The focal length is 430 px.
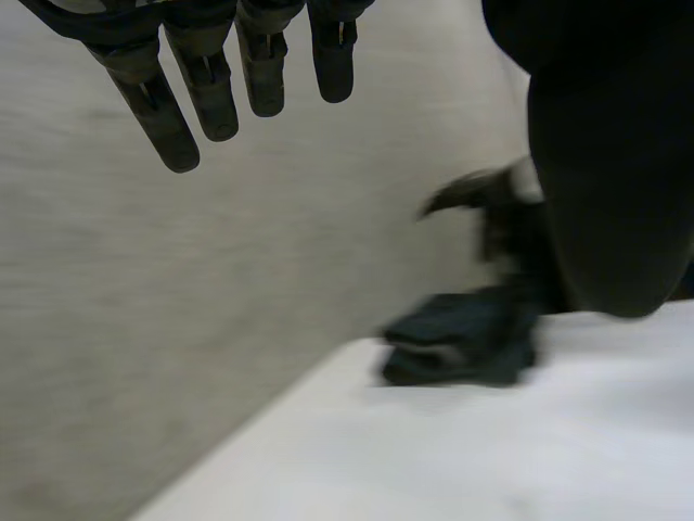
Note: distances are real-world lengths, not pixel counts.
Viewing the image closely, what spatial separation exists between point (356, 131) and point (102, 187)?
0.706 meters

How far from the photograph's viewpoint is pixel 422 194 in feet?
4.535

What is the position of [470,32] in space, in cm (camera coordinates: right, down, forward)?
(58.6, -111.5, 203.0)

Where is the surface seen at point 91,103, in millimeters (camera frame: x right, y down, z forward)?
(-398, -249, 655)

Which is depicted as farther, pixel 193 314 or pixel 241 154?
pixel 241 154

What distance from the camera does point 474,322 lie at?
0.588m

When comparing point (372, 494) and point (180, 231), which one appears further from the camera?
point (180, 231)

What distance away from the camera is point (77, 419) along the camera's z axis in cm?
56.3

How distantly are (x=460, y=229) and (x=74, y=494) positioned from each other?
4.346 feet

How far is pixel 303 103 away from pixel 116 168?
1.655 ft

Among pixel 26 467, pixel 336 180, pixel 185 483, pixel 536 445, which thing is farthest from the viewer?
pixel 336 180

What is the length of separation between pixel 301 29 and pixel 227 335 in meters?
0.794

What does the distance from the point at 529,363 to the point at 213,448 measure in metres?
0.512

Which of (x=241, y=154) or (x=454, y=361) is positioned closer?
(x=454, y=361)

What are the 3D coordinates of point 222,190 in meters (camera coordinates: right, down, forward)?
(-0.238, -0.140, 0.807)

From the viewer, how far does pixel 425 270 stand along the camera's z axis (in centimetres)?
130.7

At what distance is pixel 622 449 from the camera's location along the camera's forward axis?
0.381m

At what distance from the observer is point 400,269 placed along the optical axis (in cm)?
120.6

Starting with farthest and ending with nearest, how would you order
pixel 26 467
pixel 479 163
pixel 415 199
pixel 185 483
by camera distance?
pixel 479 163, pixel 415 199, pixel 185 483, pixel 26 467

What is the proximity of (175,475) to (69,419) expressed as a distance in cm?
17.9

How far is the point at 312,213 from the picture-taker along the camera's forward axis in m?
0.982

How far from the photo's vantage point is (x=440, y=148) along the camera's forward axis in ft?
5.090

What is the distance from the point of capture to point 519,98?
243.8 cm
